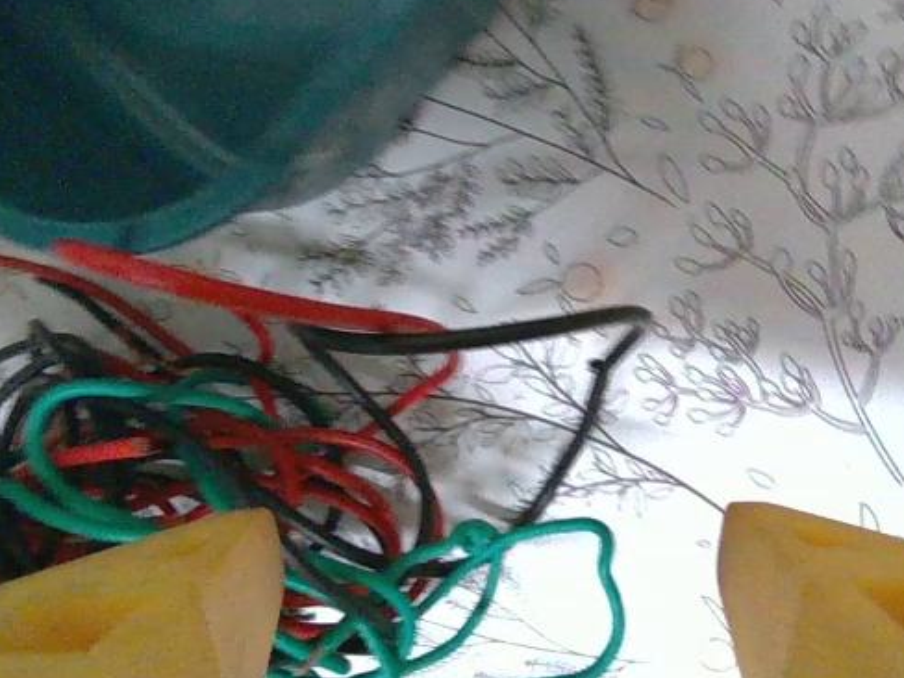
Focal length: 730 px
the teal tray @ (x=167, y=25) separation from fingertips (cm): 15
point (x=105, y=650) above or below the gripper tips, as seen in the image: below
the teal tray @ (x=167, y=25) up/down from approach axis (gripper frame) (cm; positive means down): -5
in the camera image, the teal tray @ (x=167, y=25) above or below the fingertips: above
